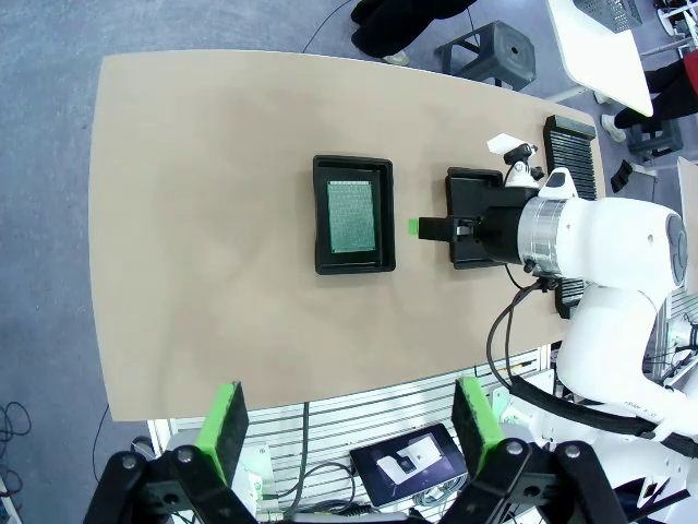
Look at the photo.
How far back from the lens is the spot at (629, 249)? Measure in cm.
29.9
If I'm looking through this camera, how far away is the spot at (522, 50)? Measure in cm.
142.9
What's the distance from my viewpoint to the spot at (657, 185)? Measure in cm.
254.3
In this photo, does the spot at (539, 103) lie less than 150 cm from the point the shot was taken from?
Yes.
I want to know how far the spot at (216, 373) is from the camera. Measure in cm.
58.3
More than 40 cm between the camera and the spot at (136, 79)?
Yes.
